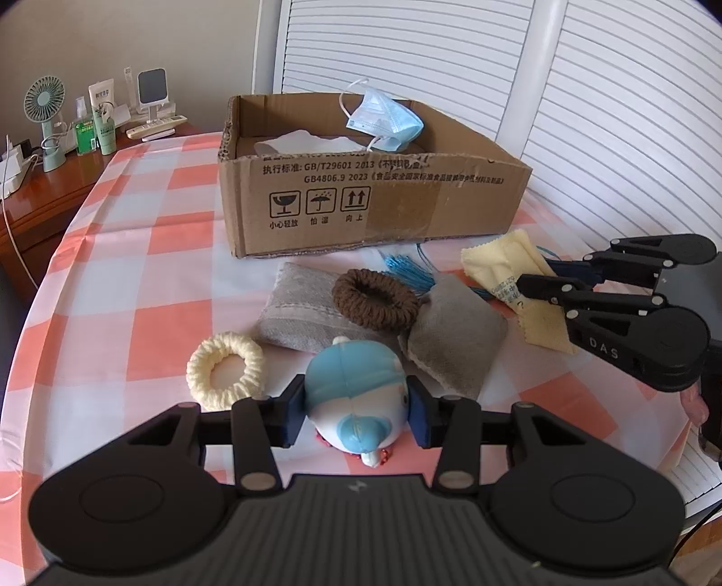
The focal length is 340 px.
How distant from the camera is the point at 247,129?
0.368 m

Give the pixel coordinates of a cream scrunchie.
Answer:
(226, 370)

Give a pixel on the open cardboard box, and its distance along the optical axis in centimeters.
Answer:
[361,194], 22.2 centimeters

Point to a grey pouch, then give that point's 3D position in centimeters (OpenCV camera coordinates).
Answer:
(456,334), at (5.6, 1.7, 18.2)

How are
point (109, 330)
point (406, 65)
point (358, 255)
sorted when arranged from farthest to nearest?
point (406, 65), point (358, 255), point (109, 330)

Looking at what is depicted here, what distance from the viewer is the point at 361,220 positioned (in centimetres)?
23.9

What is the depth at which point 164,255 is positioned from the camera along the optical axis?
0.738 feet

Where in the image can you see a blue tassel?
(406, 266)

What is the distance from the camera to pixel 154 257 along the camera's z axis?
8.69 inches

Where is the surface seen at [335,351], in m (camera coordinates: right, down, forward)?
(-0.009, 0.019, 0.133)

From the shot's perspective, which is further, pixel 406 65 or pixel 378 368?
pixel 406 65

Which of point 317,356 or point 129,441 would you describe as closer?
point 129,441

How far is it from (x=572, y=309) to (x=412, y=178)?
138 millimetres

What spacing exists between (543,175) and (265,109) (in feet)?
1.350

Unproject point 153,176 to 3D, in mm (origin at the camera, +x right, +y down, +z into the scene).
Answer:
(-231, -144, 311)

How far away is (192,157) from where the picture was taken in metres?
0.349

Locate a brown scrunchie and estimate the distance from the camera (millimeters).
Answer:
[377, 298], 189 millimeters

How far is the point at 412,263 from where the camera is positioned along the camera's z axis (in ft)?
0.810

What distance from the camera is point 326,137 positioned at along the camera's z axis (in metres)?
0.400

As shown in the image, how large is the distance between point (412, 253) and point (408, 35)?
1.814 ft

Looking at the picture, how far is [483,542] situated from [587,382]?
0.204 metres

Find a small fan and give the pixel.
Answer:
[45,117]

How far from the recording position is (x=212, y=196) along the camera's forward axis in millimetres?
290
